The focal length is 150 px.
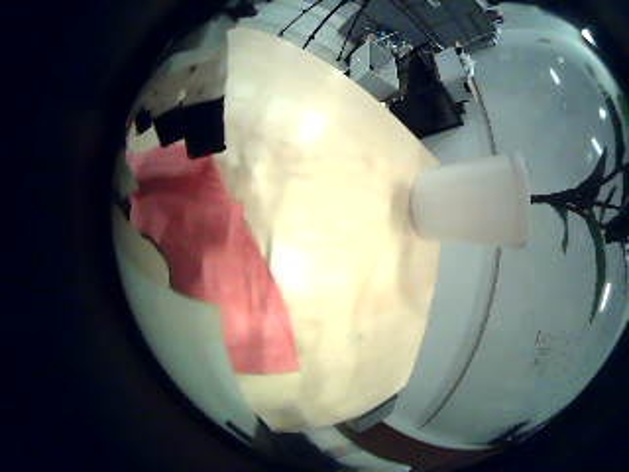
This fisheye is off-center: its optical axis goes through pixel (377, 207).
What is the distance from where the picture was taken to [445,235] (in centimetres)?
25.7

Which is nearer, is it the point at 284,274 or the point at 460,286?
the point at 284,274

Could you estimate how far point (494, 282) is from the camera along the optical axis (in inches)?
22.47

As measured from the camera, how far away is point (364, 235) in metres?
0.214

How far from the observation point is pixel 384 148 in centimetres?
25.0

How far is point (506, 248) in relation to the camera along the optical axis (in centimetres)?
56.8

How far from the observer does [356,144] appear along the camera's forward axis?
20.8 centimetres

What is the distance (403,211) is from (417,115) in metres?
0.928

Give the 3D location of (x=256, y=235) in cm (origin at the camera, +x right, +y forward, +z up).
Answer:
(-11.9, 11.8, -2.7)

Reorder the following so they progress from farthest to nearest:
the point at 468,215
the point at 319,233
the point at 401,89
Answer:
the point at 401,89
the point at 468,215
the point at 319,233

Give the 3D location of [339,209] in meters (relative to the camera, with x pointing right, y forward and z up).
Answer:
(-0.049, 0.186, -0.002)

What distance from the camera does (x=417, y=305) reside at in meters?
0.317

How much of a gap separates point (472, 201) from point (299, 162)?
0.814ft

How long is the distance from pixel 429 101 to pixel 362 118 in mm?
848

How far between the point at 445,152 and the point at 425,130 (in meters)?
0.242

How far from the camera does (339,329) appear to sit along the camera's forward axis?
0.172m

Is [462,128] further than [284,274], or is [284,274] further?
[462,128]

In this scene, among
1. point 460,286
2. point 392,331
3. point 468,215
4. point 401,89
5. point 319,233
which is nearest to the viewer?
point 319,233

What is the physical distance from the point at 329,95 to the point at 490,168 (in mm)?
270

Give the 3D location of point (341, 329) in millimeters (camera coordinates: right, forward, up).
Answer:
(-53, 175, -179)

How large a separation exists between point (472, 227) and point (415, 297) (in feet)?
0.710

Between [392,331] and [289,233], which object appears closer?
[289,233]

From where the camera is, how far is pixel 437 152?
3.339 ft
